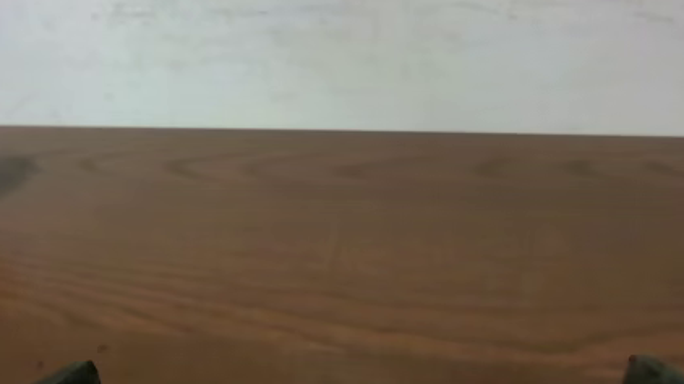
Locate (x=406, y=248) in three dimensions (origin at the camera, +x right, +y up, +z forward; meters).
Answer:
(0.051, -0.045, 0.412)

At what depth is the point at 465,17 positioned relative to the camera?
0.54 metres

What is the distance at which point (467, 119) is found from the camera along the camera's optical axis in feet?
1.93

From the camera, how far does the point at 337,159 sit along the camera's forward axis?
55.8 cm

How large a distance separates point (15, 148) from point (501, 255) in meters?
0.59

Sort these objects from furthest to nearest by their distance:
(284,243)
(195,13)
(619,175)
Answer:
(195,13)
(619,175)
(284,243)

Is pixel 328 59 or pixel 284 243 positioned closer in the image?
pixel 284 243

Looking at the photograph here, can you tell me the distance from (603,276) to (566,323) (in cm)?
6.1

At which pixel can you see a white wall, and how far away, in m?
[378, 18], 0.557 m

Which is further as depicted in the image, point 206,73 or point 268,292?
point 206,73

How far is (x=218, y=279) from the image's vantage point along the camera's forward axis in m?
0.40

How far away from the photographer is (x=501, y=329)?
32.9 centimetres

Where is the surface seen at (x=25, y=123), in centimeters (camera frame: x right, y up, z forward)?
(-42.7, 9.1, 72.1)

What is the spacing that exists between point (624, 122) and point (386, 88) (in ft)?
0.85

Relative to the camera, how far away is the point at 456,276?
378 millimetres

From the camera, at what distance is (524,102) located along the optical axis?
0.56m

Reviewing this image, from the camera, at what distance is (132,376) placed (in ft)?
1.04

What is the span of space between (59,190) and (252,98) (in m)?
0.23
